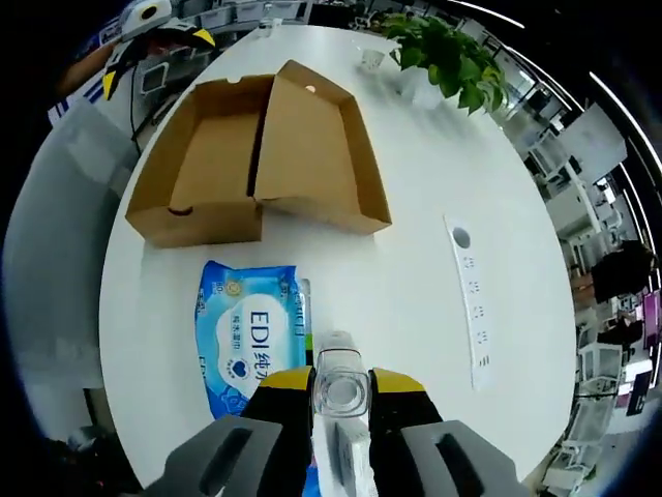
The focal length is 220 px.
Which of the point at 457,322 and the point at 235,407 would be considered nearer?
the point at 235,407

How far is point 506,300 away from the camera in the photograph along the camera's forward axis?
0.33 m

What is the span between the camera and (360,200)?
29.5 centimetres

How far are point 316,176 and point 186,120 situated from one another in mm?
265

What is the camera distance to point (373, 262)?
0.28 metres

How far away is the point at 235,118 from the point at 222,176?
6.23 inches

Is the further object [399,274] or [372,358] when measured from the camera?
[399,274]

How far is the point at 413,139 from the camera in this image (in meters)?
0.40

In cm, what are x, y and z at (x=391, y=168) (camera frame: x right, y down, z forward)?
(8.8, -17.1, 35.0)

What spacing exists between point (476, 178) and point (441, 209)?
195 mm

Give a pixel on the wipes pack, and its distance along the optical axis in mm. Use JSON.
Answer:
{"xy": [249, 332], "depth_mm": 193}

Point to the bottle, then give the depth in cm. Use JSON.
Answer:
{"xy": [341, 392], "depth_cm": 9.3}

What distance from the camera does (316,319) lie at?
24.5 cm

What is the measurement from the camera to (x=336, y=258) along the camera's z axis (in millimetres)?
274

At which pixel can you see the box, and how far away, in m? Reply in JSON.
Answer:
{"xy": [211, 166], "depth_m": 0.270}

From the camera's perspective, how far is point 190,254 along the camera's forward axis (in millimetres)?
230

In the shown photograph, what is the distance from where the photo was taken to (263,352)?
7.49 inches

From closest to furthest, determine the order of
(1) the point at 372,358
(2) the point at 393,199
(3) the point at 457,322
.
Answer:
(1) the point at 372,358 → (3) the point at 457,322 → (2) the point at 393,199

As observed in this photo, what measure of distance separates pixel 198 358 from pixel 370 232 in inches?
10.45

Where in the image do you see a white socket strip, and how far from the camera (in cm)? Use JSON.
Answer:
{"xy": [471, 300], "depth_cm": 30.4}

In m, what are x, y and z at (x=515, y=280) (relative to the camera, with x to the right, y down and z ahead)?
(0.365, 0.029, 0.352)
